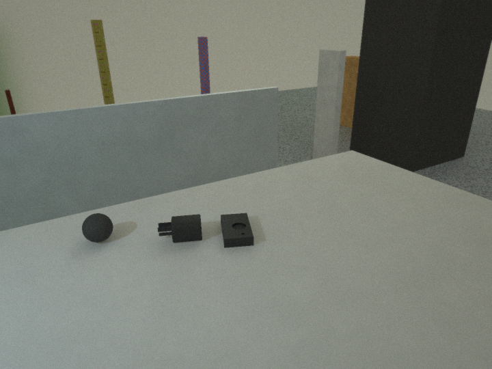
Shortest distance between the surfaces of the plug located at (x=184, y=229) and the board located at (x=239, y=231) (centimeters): 3 centimeters
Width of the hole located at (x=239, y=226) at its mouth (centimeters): 2 centimeters
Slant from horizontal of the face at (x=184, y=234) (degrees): 90 degrees
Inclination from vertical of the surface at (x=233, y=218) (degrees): 90 degrees
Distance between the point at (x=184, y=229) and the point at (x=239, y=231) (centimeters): 8 centimeters
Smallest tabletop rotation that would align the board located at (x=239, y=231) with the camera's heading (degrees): 7 degrees
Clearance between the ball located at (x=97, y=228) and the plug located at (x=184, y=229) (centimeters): 6 centimeters
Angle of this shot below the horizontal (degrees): 23 degrees
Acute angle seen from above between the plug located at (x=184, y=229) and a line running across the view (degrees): 9 degrees
